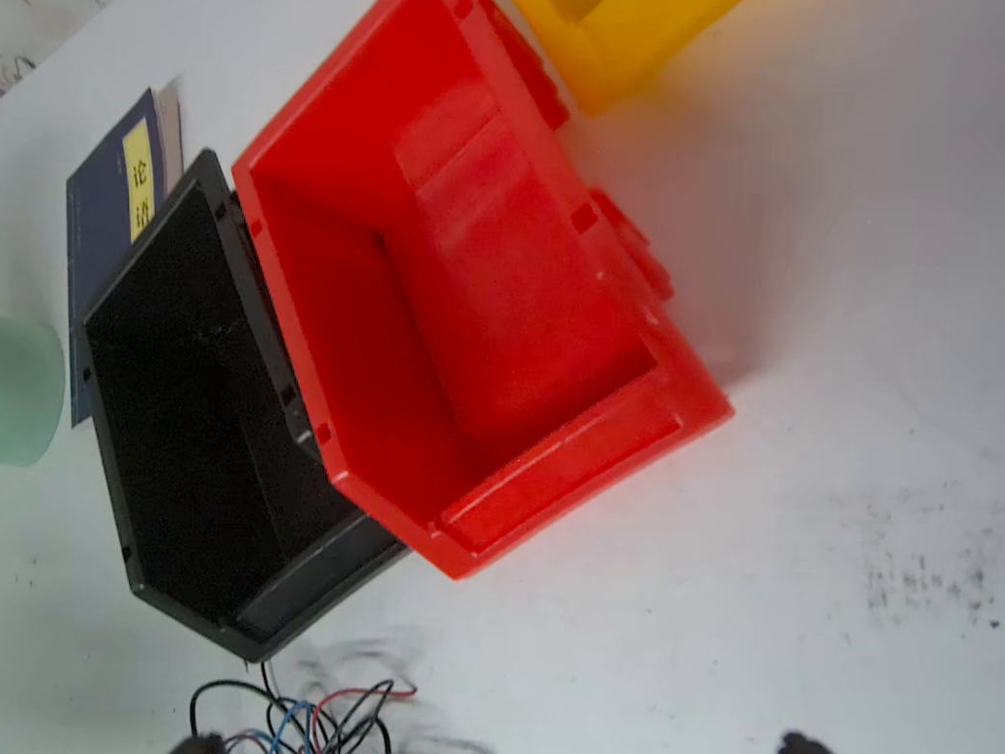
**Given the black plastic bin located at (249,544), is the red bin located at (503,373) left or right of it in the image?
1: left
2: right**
2

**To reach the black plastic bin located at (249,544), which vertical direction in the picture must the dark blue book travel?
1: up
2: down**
2

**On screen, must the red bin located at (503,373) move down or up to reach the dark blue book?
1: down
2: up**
2

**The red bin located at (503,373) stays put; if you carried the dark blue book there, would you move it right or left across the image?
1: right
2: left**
1

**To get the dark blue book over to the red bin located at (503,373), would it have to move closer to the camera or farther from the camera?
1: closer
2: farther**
1

